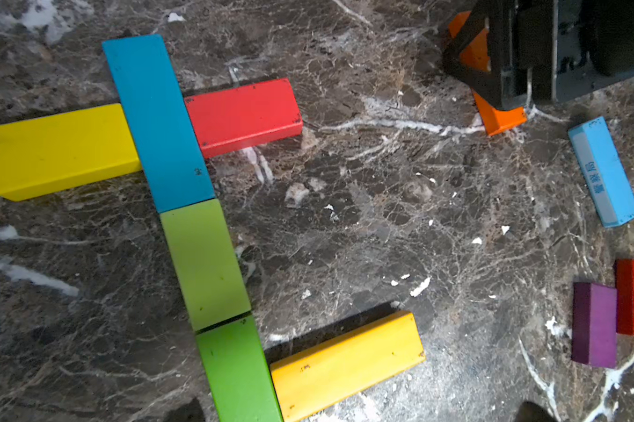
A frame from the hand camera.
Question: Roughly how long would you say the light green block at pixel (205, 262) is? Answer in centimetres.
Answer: approximately 5.9 centimetres

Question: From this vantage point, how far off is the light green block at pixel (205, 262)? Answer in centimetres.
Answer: approximately 16.6 centimetres

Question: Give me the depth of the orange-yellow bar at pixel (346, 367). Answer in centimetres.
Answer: approximately 18.1 centimetres

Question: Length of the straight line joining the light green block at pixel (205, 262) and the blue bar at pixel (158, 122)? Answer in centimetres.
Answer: approximately 7.4 centimetres

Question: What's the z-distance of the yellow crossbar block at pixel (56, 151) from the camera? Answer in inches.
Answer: approximately 6.0 inches

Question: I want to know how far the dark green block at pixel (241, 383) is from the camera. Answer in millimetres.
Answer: approximately 164 millimetres

